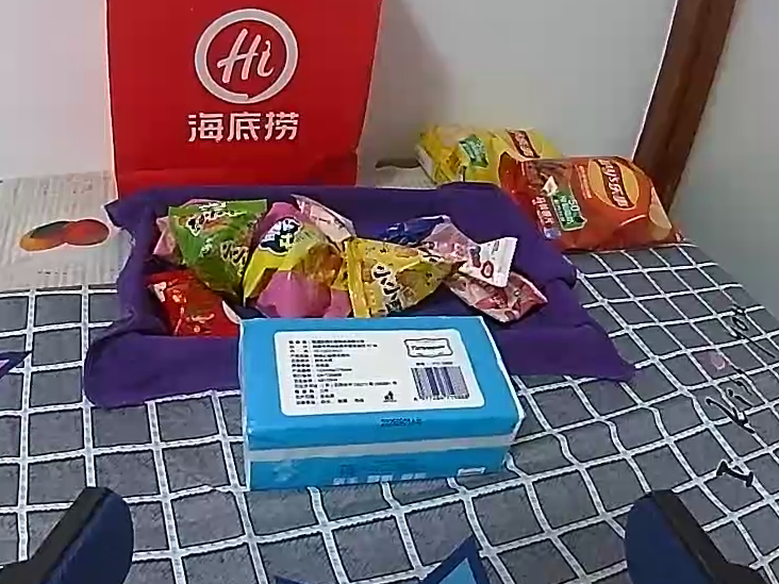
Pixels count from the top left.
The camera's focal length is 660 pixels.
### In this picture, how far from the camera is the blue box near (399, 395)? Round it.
Approximately 14 inches.

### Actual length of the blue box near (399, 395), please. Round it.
Approximately 6 inches.

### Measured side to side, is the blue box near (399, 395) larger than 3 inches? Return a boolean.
True

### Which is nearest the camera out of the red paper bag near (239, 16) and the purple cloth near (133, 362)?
The purple cloth.

